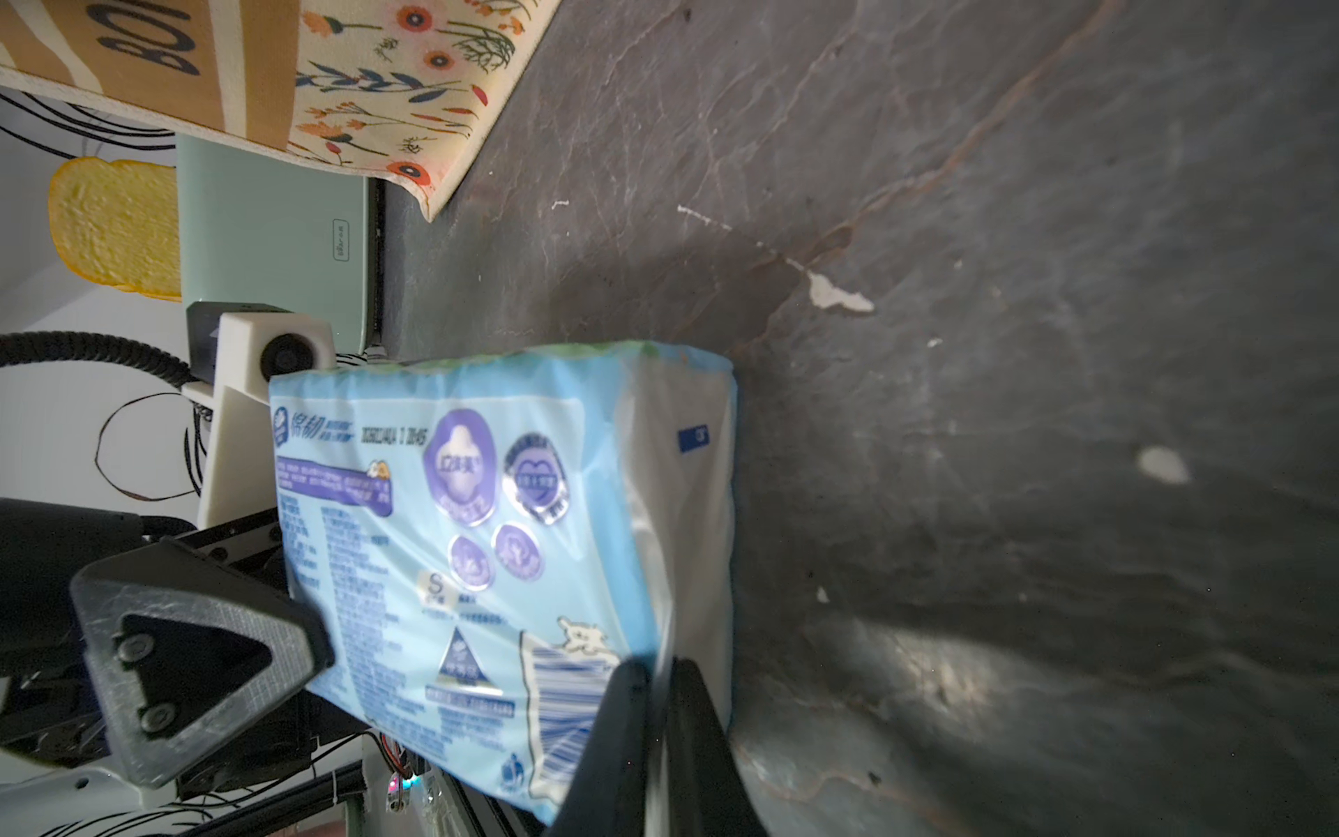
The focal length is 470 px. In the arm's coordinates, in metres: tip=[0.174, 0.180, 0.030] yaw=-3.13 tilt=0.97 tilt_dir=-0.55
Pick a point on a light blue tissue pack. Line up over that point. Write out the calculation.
Light blue tissue pack: at (509, 513)
Going straight down, the gripper lands at: (756, 639)
Error right in the image ≈ -0.021 m
Error up in the image ≈ 0.031 m
Image right, in the arm's axes = (cos(yaw), sin(yaw)) = (cos(-3.13), sin(-3.13)) = (-1.000, -0.012)
Image up, in the arm's axes = (-sin(yaw), cos(yaw)) = (0.012, -1.000)
Move = error right * image right + error up * image up = -0.021 * (-1.000, -0.012) + 0.031 * (0.012, -1.000) = (0.021, -0.031) m
New position = tip + move = (0.174, 0.180) + (0.021, -0.031) = (0.195, 0.149) m
Distance to move = sqrt(0.021^2 + (-0.031)^2) = 0.037 m
Lined up to begin with (within 0.02 m)? 0.037 >= 0.02, so no
